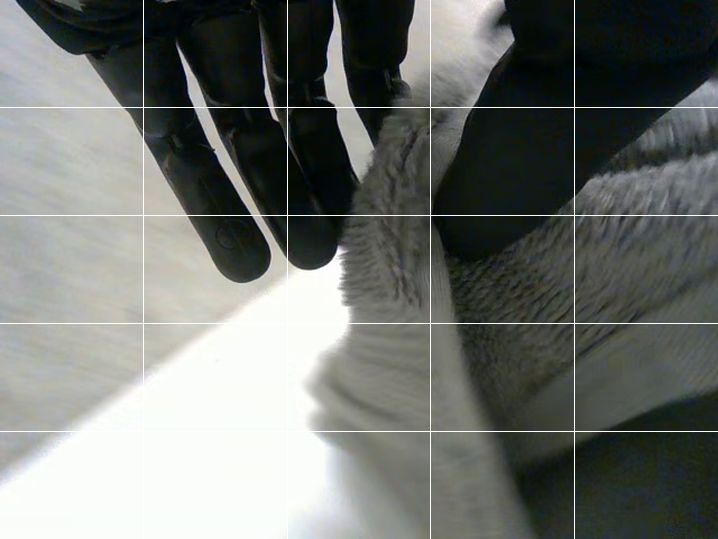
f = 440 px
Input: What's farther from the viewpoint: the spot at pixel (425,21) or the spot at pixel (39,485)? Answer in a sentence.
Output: Between the spot at pixel (39,485) and the spot at pixel (425,21), the one that lies farther from the camera is the spot at pixel (425,21).
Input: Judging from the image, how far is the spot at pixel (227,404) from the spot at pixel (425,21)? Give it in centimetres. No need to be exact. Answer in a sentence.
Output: Taking depth into account, the spot at pixel (227,404) and the spot at pixel (425,21) are 133 centimetres apart.
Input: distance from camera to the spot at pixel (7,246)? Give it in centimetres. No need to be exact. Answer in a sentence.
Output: From where the picture was taken, the spot at pixel (7,246) is about 48 centimetres away.
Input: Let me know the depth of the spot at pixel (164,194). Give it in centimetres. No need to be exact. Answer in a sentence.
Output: The spot at pixel (164,194) is at a depth of 62 centimetres.
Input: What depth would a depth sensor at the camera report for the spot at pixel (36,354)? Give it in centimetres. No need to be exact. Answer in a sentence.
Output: The distance from the camera to the spot at pixel (36,354) is 48 centimetres.
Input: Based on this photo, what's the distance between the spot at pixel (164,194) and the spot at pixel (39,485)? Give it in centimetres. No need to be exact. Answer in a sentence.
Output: Measured in 3D, the distance from the spot at pixel (164,194) to the spot at pixel (39,485) is 38 centimetres.
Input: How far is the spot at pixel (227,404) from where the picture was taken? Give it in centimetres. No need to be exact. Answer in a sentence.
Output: The picture puts the spot at pixel (227,404) at a depth of 37 centimetres.
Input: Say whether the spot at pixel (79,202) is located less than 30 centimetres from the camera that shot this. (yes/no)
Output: No.
